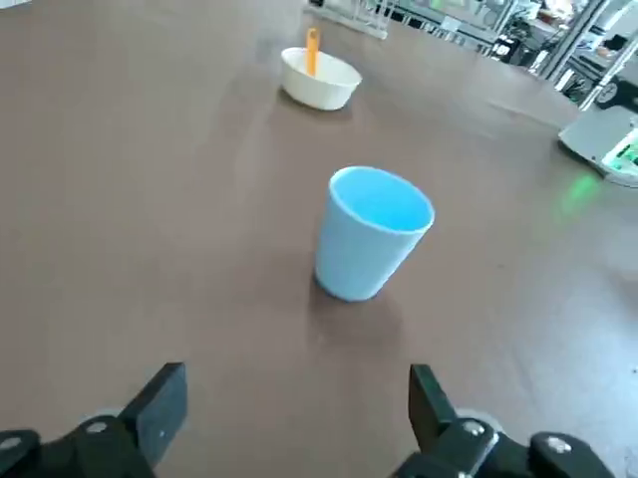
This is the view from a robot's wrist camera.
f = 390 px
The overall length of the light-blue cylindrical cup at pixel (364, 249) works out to 10.3 centimetres.
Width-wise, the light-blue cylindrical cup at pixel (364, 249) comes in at 6.7 centimetres.
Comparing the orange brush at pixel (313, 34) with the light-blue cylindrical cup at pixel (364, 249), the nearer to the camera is the light-blue cylindrical cup.
